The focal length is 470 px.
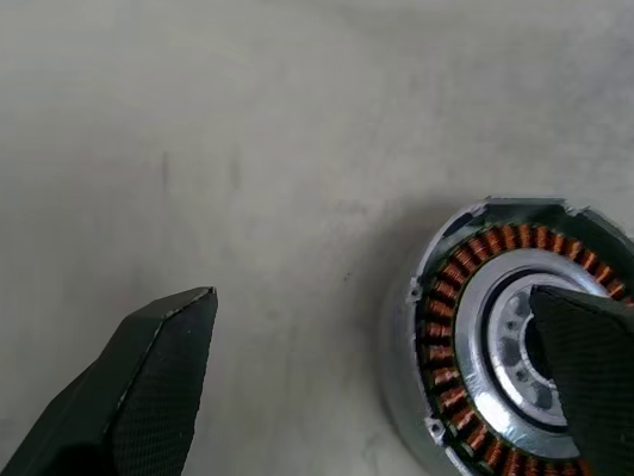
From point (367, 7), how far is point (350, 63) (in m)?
0.03

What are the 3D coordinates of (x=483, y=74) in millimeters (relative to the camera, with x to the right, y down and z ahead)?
(69, -68, 198)

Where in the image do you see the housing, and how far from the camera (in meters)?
[476, 364], 0.126 meters

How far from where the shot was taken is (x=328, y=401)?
131 millimetres

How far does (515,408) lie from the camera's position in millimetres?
123

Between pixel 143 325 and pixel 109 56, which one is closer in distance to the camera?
pixel 143 325

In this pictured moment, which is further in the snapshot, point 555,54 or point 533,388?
point 555,54

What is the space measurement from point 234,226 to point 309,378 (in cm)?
5.1

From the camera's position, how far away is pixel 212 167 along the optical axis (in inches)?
5.87

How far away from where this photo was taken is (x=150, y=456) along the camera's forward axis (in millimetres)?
66

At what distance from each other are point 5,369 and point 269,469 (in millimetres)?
70

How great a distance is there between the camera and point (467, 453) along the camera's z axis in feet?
0.39

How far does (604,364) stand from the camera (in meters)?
0.08

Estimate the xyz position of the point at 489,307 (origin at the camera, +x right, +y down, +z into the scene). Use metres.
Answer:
(0.049, 0.020, 0.133)

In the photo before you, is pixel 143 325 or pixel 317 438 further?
pixel 317 438

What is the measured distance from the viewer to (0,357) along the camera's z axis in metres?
0.11

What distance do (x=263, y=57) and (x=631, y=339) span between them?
14.5 cm

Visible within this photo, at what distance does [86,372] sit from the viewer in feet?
0.22
